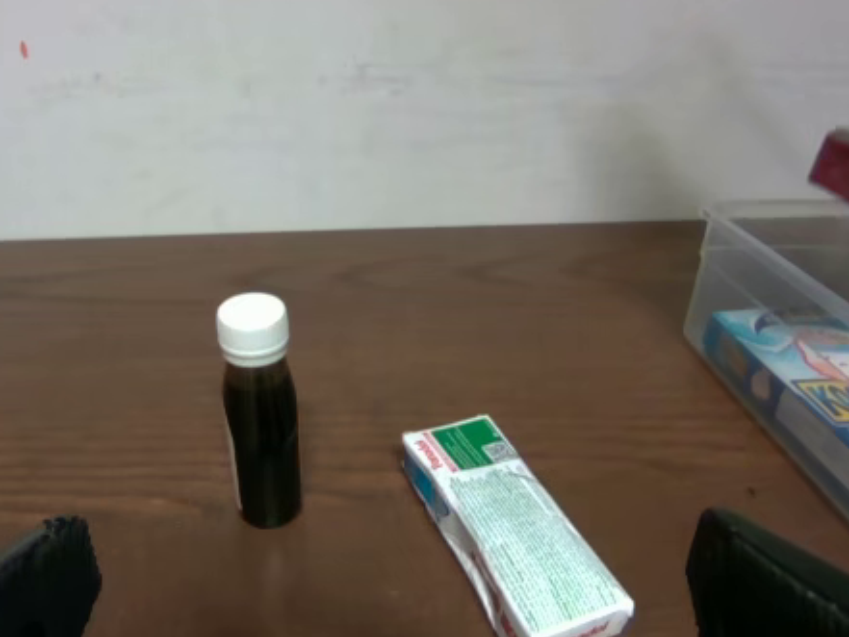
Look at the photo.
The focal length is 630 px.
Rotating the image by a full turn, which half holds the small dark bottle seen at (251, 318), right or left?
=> Left
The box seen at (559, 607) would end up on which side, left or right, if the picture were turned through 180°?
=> Left
